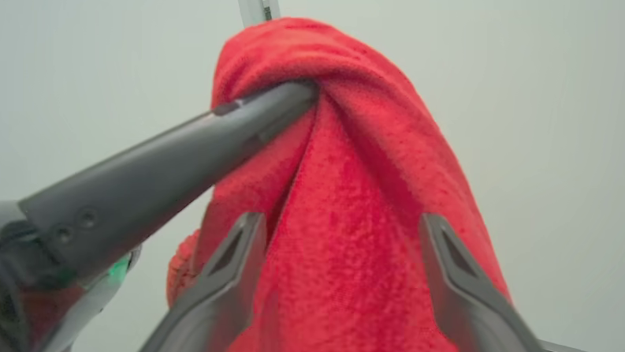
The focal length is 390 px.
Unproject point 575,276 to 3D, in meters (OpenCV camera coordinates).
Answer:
(0.424, 0.162, 0.594)

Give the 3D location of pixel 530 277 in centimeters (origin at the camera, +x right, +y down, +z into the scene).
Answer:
(37.6, 17.5, 64.1)

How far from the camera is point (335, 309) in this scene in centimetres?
11.9

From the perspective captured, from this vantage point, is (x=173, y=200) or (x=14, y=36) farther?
(x=14, y=36)

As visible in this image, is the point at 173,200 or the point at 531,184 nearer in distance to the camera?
the point at 173,200

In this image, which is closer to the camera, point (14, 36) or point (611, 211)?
point (611, 211)

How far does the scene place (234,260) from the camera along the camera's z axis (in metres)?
0.09

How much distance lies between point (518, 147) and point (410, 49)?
23.6 cm

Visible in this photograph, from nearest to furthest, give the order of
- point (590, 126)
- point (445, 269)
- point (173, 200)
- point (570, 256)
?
point (445, 269) → point (173, 200) → point (590, 126) → point (570, 256)

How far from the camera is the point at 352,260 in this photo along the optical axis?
12.3 centimetres

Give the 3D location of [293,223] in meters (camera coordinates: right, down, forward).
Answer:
(-0.006, 0.016, 0.125)

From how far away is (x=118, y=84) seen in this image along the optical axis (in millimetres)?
644

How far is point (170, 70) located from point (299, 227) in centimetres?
58.4

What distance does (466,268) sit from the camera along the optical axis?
89 mm

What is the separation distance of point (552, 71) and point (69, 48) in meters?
0.73

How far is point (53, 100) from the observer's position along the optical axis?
0.64 metres

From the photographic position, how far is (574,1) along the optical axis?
487 mm

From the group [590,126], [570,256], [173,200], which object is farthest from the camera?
[570,256]

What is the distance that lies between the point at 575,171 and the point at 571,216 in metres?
0.07

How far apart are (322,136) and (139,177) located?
0.187 feet

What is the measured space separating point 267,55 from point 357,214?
2.29 inches

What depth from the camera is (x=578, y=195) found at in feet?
1.83

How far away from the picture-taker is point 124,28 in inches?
24.40
